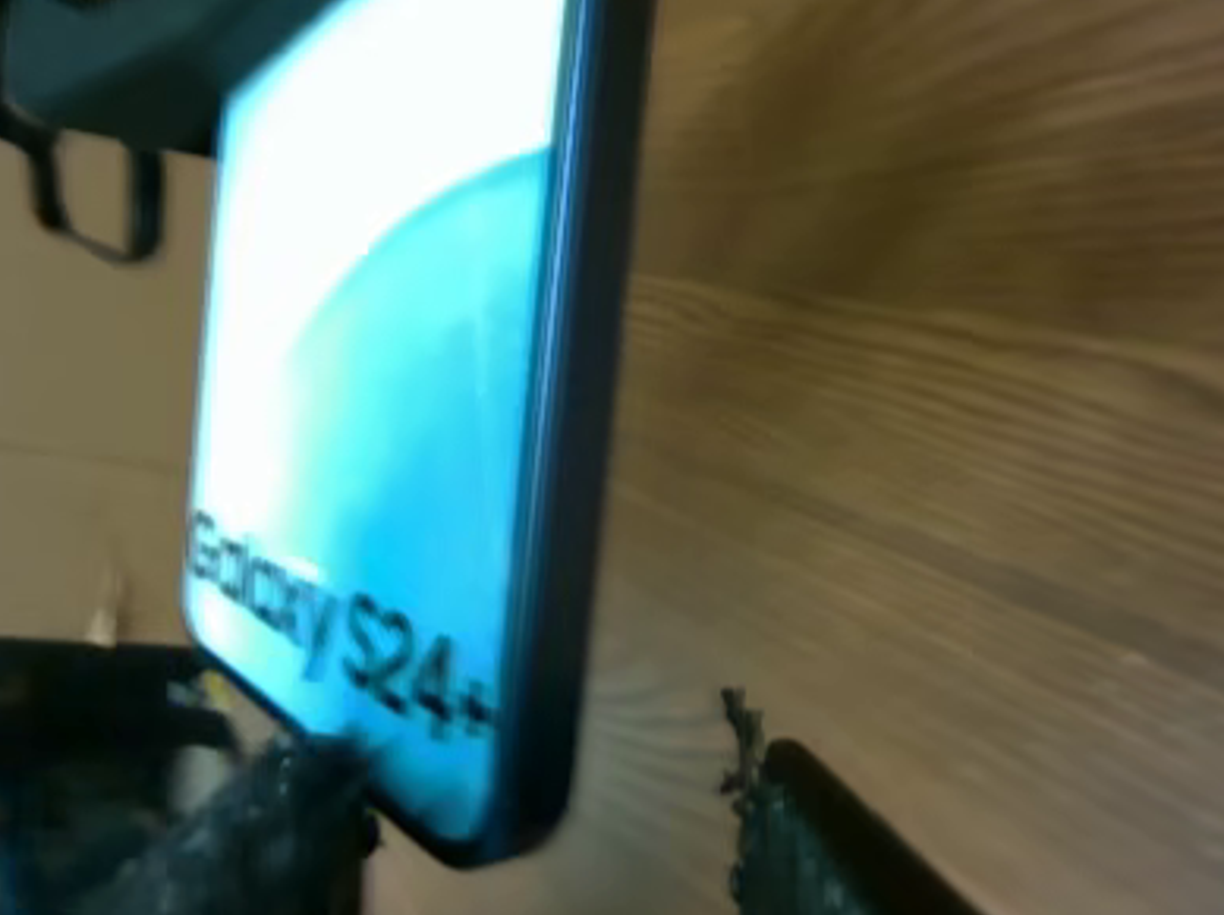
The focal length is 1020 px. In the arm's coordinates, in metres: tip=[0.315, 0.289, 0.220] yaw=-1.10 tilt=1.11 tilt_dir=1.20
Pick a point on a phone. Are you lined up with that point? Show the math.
Phone: at (432, 130)
Going straight down, the gripper lands at: (558, 787)
Error right in the picture ≈ 0.013 m, ignoring height (the point only appears left of the landing spot because of the viewpoint)
Error up in the picture ≈ 0.054 m
Picture right, in the arm's axes = (cos(yaw), sin(yaw)) = (cos(-1.10), sin(-1.10)) = (0.454, -0.891)
Picture up, in the arm's axes = (-sin(yaw), cos(yaw)) = (0.891, 0.454)
Move = error right × picture right + error up × picture up = 0.013 × (0.454, -0.891) + 0.054 × (0.891, 0.454) = (0.054, 0.013) m
New position = tip + move = (0.315, 0.289) + (0.054, 0.013) = (0.369, 0.302) m
Length of the move = √(0.054² + 0.013²) = 0.056 m
Lined up (within 0.02 m)? 0.056 ≥ 0.02, so no
